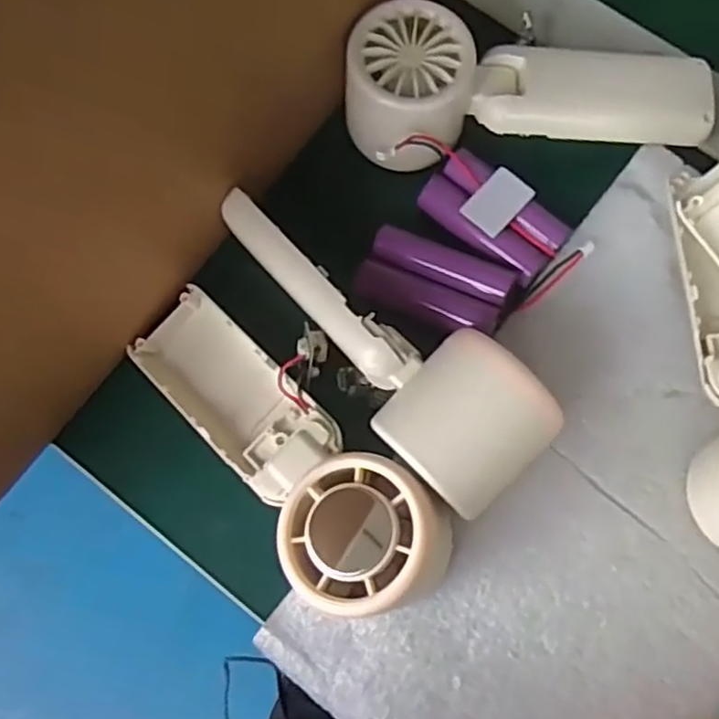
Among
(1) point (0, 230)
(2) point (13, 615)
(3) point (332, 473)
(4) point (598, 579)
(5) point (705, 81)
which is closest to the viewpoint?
(1) point (0, 230)

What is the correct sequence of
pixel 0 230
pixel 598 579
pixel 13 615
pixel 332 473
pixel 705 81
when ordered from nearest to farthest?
pixel 0 230 < pixel 332 473 < pixel 598 579 < pixel 705 81 < pixel 13 615

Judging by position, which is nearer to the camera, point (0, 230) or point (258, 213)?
point (0, 230)

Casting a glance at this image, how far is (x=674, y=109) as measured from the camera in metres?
0.31

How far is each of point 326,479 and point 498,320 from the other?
0.11m

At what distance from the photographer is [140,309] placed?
302mm

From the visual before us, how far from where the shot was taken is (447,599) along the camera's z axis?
288mm

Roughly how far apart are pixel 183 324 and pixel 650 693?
24.9 centimetres

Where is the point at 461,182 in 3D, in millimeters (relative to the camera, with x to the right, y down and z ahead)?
(48, -82, 321)

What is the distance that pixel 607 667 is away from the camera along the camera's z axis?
276 millimetres

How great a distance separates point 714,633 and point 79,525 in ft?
2.97

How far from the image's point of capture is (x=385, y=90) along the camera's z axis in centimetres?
29.1

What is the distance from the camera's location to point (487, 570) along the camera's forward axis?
28.8 centimetres

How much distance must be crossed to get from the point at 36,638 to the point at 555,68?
100.9 centimetres

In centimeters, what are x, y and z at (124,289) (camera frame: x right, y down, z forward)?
(-9.1, -2.8, 28.1)

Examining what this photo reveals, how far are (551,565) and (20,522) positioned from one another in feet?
2.84

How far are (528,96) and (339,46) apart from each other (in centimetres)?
8.6

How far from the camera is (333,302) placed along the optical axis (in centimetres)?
27.9

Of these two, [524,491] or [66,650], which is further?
[66,650]

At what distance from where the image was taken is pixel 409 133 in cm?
30.0

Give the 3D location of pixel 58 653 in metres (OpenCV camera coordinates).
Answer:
(-0.416, 0.410, 1.003)

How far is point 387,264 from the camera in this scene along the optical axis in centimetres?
31.7
